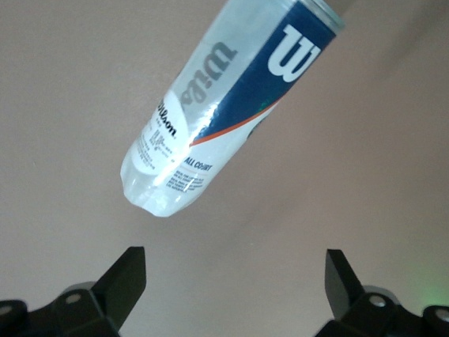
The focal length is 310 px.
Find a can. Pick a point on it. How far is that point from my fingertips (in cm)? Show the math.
Where the fingertips would meet: at (236, 266), depth ≈ 16.4 cm
Can: at (274, 24), depth ≈ 18.4 cm
Forward = object depth − fingertip depth = 18.4 − 16.4 = 2.0 cm
Right of the fingertips ≈ 2.2 cm
Down from the fingertips ≈ -13.8 cm
Distance = √(forward² + right² + down²) = √(2.0² + 2.2² + (-13.8)²) = 14.1 cm
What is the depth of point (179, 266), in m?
0.395
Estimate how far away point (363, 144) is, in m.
0.303
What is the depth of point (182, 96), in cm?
21.7
